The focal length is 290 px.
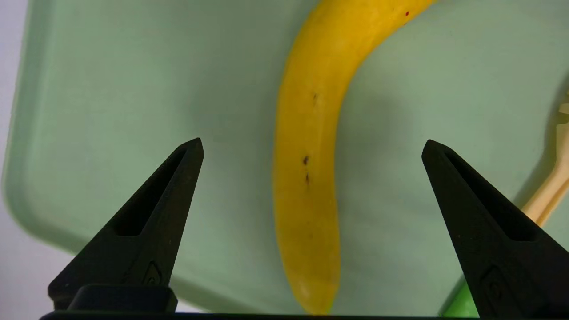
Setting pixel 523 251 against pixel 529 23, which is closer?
pixel 523 251

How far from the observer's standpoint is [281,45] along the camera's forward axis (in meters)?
0.167

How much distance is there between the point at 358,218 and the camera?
0.176 meters

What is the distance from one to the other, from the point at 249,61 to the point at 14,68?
0.544ft

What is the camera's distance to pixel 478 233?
0.265 feet

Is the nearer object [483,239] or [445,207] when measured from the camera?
[483,239]

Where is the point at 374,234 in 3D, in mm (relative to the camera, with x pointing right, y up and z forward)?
(54, -44, 176)

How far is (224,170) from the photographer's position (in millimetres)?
184

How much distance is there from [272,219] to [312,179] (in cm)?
5.7

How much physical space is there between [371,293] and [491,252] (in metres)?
0.122

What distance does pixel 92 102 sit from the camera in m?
0.189

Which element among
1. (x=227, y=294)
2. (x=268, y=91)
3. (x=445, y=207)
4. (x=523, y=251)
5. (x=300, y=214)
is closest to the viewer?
(x=523, y=251)

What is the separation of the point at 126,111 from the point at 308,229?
0.140 metres

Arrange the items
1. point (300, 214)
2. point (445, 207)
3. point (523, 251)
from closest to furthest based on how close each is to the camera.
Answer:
point (523, 251) → point (445, 207) → point (300, 214)

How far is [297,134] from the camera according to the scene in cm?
13.7

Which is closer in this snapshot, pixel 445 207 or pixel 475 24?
pixel 445 207

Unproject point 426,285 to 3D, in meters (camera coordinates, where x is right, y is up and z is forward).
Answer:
(0.086, -0.076, 0.176)

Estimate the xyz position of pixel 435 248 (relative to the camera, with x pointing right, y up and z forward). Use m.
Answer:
(0.089, -0.052, 0.172)

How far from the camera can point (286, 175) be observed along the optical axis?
0.141 metres

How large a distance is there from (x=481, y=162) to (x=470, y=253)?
0.098m

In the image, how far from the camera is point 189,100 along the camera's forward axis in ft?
0.590

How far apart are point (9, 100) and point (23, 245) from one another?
107 mm

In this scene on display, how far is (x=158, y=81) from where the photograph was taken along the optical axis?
0.181 metres
